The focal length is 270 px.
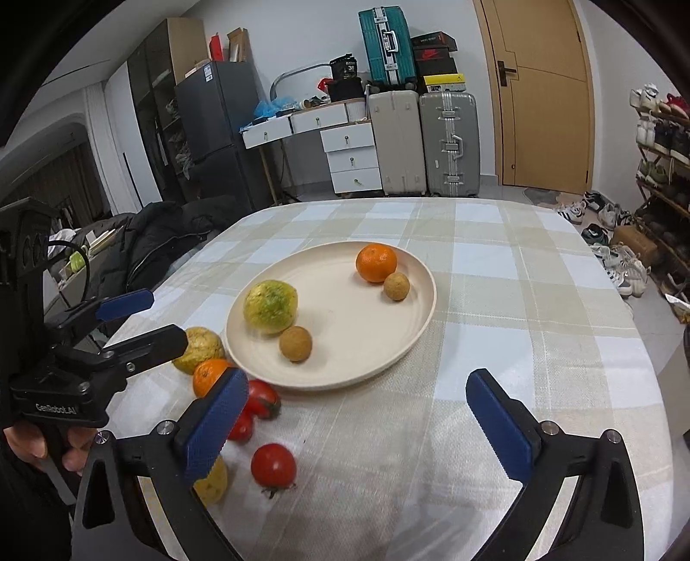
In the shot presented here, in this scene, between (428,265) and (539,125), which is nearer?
(428,265)

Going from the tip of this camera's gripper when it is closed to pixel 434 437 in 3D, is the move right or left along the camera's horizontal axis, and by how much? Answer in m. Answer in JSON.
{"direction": "right", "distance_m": 0.049}

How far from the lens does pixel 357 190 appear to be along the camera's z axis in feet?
6.907

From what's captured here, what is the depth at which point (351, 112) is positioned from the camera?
66.86 inches

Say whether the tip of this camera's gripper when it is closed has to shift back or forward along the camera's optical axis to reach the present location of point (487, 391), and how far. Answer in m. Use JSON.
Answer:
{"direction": "back", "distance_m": 0.044}

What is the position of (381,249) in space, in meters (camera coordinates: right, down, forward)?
(0.025, -0.050, 0.271)

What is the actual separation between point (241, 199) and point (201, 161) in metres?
0.741

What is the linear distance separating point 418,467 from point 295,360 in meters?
0.125

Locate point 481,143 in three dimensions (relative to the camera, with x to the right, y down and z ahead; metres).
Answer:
(1.377, -1.714, 2.333)

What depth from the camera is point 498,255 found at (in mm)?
293

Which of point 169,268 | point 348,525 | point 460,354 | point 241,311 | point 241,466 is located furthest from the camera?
point 169,268

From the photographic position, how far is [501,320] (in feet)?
0.703

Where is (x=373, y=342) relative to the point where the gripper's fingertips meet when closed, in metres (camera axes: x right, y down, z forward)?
(0.013, 0.001, 0.090)

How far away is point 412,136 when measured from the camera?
168.9 cm

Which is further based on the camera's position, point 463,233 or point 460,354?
point 463,233

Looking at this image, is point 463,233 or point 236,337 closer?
point 236,337

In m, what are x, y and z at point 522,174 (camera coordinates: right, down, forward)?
(1.917, -1.433, 2.398)

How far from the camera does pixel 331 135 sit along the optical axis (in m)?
1.808

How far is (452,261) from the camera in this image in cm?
30.0

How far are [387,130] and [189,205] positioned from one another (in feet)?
5.021

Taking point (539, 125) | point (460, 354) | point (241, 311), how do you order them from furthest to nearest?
point (539, 125) > point (241, 311) > point (460, 354)

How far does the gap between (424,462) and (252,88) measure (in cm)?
329.0

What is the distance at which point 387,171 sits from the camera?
1923 millimetres

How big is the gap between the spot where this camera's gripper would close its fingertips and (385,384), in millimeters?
68

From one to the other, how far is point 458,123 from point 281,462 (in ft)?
6.937

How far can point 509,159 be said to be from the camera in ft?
7.701

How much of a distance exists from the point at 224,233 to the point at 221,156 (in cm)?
239.7
